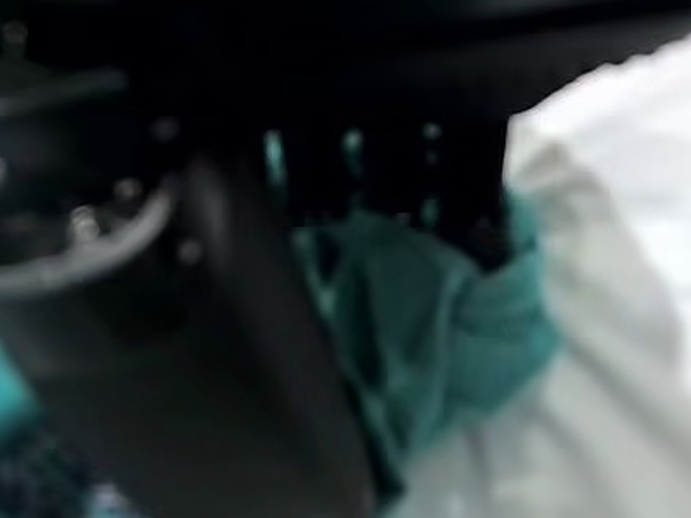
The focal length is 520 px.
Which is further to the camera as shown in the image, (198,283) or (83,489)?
(83,489)

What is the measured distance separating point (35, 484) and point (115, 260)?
9.1 cm

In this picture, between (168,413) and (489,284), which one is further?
(489,284)

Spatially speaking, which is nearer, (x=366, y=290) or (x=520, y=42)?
(x=520, y=42)

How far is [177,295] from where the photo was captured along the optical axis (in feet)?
0.183

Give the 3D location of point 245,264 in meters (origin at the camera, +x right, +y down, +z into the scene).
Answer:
(-0.011, 0.000, 0.059)

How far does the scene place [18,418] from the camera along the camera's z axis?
0.387 ft

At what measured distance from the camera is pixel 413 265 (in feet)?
0.331

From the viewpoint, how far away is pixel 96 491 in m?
0.116

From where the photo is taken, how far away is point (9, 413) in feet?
0.386

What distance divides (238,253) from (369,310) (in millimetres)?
47

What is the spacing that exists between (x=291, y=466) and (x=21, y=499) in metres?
0.077

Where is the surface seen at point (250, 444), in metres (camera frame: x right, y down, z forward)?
(-0.012, 0.023, 0.069)

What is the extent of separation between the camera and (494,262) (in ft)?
0.341

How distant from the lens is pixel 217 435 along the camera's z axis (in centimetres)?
6.7

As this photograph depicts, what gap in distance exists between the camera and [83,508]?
11.6 cm

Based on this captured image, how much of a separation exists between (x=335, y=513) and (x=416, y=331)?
33 millimetres

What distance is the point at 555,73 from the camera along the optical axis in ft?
0.213

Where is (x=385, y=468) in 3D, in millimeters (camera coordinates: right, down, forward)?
(8, 39, 100)
